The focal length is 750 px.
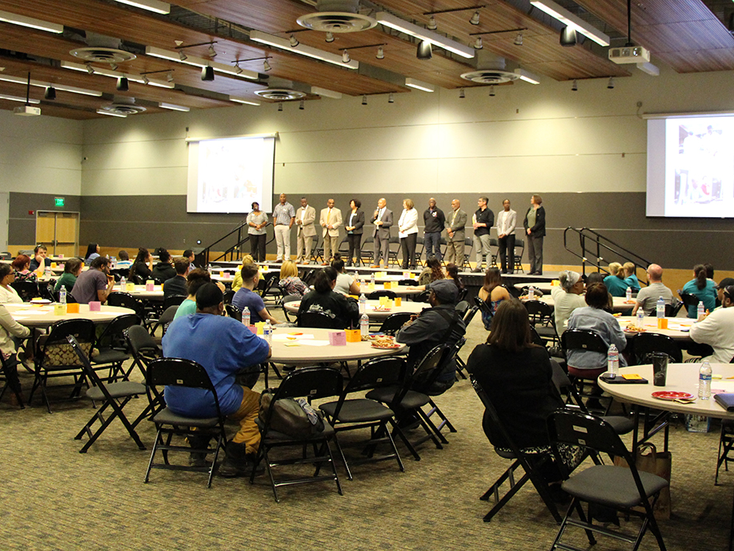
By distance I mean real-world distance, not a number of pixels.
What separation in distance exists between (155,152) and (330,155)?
6677 mm

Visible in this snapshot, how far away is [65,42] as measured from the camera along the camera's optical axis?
47.4 ft

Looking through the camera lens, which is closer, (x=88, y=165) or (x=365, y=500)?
(x=365, y=500)

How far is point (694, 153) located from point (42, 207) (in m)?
20.0

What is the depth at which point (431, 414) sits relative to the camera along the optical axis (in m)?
5.76

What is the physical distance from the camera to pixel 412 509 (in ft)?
14.0

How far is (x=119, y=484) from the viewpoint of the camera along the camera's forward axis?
15.1ft

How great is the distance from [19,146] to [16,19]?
43.6 ft

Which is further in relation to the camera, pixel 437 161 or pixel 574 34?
pixel 437 161

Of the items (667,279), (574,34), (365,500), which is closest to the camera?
(365,500)

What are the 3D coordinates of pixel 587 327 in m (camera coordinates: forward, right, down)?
(5.91, 1.75, 0.41)

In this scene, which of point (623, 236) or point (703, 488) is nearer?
point (703, 488)

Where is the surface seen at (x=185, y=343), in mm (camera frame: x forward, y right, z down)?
(4512, -1093, 407)

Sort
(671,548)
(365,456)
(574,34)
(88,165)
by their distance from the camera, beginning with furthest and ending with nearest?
(88,165)
(574,34)
(365,456)
(671,548)

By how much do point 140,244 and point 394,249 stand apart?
9113 millimetres

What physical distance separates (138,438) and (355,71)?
518 inches

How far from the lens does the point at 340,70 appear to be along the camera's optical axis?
1683cm

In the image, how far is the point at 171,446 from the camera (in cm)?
475

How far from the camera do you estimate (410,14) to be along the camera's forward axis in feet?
40.2

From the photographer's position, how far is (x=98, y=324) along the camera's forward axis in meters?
7.68

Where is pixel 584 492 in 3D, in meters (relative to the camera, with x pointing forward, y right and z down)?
(3.31, 0.97, 0.96)

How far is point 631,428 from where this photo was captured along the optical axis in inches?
169

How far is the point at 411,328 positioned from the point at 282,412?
1461 mm
